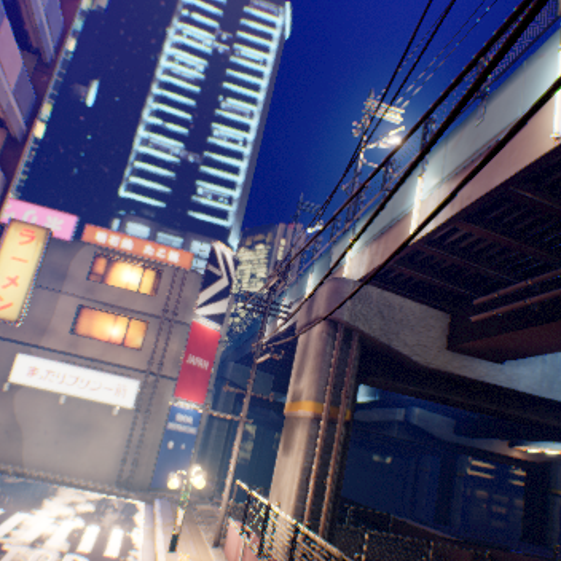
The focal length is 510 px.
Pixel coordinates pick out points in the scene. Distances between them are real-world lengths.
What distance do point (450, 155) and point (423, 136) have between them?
78.3 inches

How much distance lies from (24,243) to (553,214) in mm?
15236

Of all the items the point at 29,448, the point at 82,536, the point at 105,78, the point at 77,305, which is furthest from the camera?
the point at 105,78

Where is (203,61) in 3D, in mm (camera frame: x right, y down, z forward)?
(-9650, -26930, 64289)

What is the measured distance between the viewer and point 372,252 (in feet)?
54.2

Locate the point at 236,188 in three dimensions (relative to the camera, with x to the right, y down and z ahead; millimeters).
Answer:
(-5266, -10704, 60933)

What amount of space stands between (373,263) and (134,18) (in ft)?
199

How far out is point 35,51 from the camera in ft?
60.1

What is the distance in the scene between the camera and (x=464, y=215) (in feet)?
40.4

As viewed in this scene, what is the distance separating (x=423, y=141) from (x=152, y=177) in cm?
4863

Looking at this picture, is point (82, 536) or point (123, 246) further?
point (123, 246)

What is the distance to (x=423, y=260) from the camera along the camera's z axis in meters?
15.5

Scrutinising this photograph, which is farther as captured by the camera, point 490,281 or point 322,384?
point 322,384

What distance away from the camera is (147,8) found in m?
64.3

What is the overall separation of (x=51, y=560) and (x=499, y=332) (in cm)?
1316

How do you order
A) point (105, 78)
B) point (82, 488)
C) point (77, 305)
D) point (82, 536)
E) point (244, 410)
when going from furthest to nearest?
point (105, 78) → point (77, 305) → point (82, 488) → point (244, 410) → point (82, 536)

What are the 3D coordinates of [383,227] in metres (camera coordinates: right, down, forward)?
(3.17, -1.61, 16.06)

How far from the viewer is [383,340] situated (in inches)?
660

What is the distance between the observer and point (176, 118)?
61.4 meters

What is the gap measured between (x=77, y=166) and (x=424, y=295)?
164ft

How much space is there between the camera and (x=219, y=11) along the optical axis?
66.7 metres

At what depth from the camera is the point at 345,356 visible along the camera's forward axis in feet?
55.3

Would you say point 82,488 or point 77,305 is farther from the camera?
point 77,305
